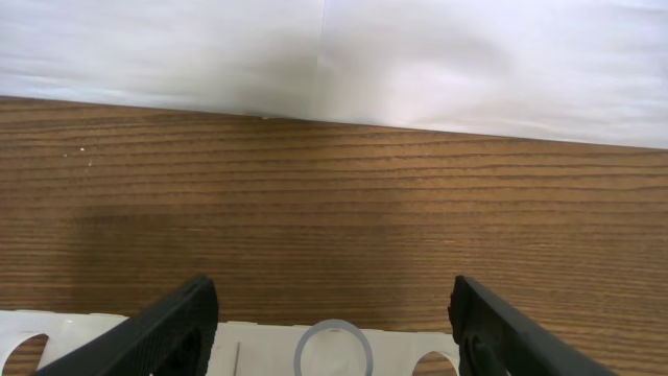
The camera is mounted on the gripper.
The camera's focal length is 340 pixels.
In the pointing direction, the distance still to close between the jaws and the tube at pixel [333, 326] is 61 millimetres.
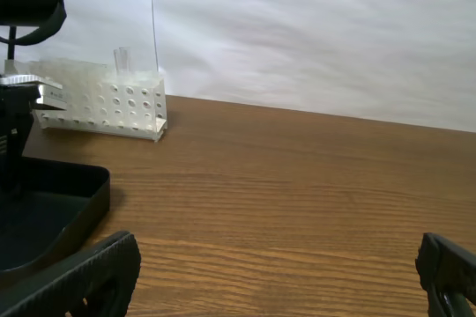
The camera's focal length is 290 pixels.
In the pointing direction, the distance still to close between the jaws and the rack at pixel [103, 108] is 333 millimetres.
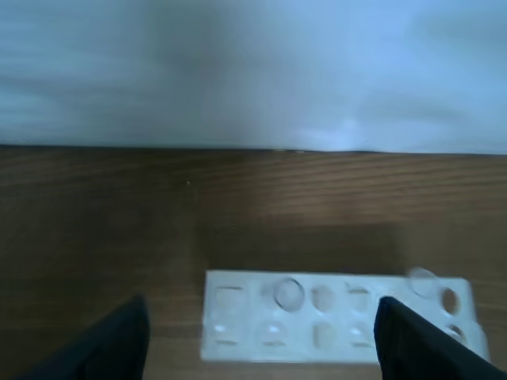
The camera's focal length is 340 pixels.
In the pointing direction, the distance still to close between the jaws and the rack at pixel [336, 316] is 90 millimetres.
